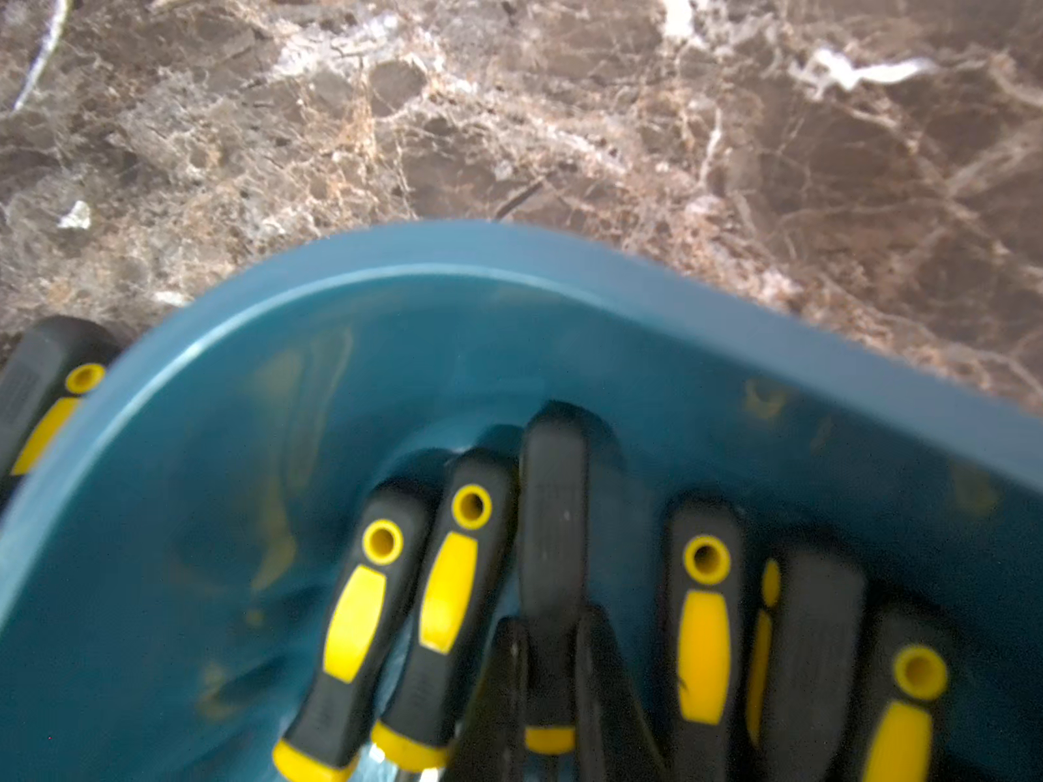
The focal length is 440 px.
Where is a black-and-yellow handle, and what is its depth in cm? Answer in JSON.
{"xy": [475, 522], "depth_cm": 9.1}
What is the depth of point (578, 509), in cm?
8.6
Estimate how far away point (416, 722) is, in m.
0.089
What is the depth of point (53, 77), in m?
0.138
